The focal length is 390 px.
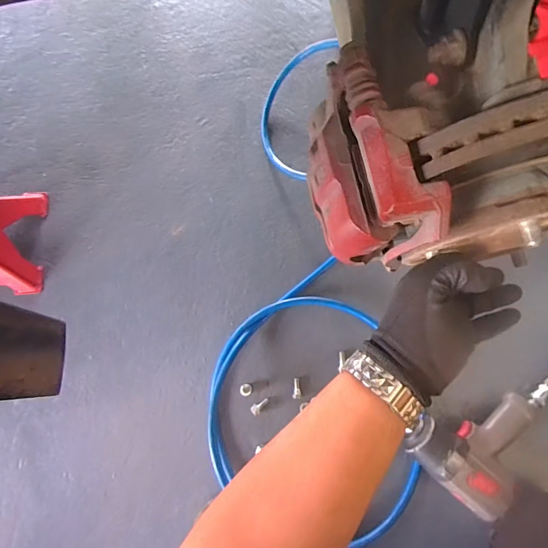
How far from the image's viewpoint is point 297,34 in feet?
2.612

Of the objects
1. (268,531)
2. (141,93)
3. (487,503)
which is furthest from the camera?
(141,93)

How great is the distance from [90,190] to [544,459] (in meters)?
0.891

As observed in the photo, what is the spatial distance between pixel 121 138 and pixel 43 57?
0.804 ft

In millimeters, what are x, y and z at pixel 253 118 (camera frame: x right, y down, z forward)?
(-38, -297, 756)

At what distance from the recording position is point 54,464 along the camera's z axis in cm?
63.9

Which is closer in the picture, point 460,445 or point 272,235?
point 460,445

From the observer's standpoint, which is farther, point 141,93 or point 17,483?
point 141,93

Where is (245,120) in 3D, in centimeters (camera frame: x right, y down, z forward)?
(-5.5, -29.3, 75.5)

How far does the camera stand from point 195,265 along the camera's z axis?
0.696m

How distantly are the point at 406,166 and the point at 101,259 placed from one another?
0.604 meters

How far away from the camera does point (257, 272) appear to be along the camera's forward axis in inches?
27.37

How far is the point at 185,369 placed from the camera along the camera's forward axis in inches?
26.00

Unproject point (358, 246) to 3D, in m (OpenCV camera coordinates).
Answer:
(0.065, -0.021, 0.305)

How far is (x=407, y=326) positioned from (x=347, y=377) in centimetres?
6.0

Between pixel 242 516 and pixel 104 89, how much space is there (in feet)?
2.572

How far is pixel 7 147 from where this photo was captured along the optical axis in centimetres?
72.2

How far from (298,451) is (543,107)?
0.872 feet

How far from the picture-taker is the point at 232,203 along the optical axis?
72.5 cm

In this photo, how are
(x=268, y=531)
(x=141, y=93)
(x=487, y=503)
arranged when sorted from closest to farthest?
(x=268, y=531)
(x=487, y=503)
(x=141, y=93)

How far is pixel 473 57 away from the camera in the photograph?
0.896ft

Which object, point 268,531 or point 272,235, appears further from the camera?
point 272,235

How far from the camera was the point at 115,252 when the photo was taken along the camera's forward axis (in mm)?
708
